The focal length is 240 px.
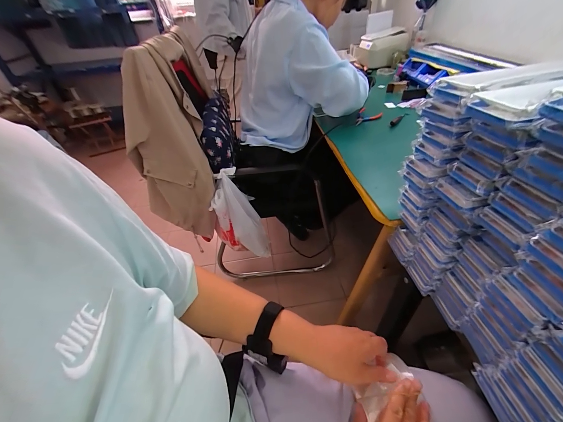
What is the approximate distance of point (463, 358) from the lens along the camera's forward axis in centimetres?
70.3

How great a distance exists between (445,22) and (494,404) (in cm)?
141.9

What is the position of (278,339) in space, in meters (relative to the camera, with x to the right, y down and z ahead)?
(-0.005, 0.171, 0.324)

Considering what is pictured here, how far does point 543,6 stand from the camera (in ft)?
2.826

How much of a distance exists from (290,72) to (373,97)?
45.3 centimetres

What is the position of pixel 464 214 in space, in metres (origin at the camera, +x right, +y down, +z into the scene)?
(0.209, 0.004, 0.279)

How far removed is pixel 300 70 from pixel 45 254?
2.616ft

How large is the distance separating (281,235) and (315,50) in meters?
0.846

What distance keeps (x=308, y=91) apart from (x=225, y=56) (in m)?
1.200

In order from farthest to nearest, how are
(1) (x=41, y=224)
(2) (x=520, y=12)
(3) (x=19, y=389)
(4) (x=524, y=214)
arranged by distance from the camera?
(2) (x=520, y=12)
(4) (x=524, y=214)
(1) (x=41, y=224)
(3) (x=19, y=389)

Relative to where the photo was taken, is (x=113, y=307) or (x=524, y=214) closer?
(x=113, y=307)

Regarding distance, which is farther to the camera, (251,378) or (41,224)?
(251,378)

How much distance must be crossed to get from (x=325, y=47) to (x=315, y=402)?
0.894 m

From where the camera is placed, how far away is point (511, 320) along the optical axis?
25.1 centimetres

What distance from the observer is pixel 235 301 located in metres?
0.347

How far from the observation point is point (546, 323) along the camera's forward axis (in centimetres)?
21.5

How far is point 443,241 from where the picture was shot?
1.135 ft

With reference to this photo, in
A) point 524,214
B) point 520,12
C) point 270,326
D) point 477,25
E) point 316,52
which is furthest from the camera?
point 477,25

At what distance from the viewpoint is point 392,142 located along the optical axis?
2.426ft

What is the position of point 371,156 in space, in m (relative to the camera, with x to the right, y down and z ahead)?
(0.286, -0.174, 0.771)

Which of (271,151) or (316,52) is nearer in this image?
(316,52)

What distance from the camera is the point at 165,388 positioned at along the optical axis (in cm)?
16.3

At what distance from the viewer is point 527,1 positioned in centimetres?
86.2
